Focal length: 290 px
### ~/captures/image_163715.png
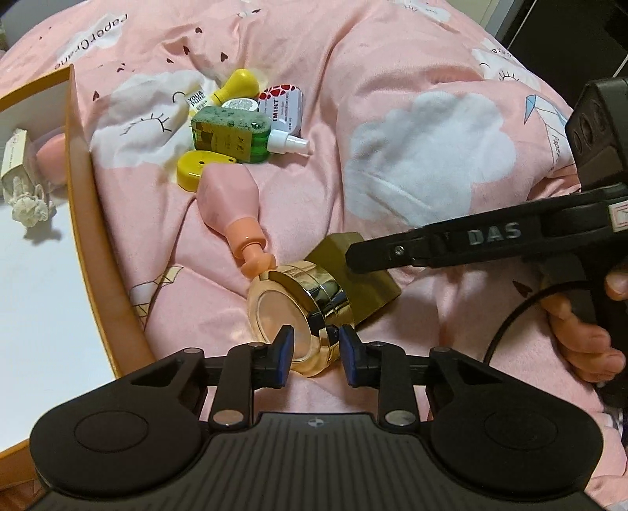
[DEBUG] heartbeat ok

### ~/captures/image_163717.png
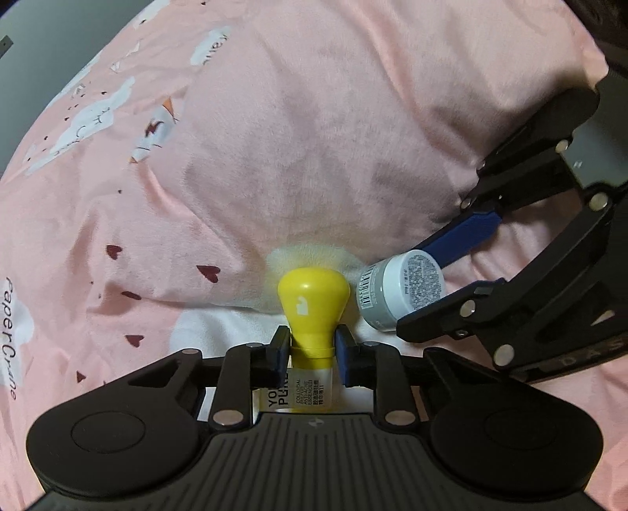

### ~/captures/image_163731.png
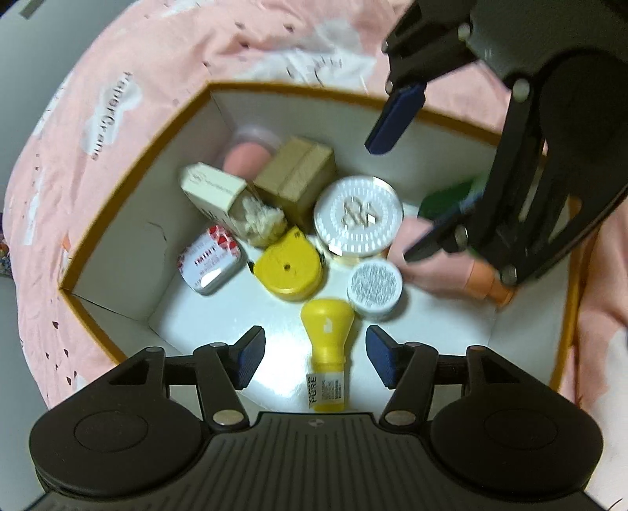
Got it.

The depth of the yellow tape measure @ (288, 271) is 22.9 cm.
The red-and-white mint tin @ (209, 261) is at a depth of 24.5 cm.
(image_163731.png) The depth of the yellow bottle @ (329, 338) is 19.0 cm.
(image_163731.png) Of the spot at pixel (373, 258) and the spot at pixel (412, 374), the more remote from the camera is the spot at pixel (373, 258).
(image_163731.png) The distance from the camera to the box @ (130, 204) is 18.9 cm.
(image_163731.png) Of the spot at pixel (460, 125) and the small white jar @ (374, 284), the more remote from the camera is the small white jar @ (374, 284).
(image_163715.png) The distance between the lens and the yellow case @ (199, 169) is 23.1 cm.
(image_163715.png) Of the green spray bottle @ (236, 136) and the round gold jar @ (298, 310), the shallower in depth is the round gold jar.
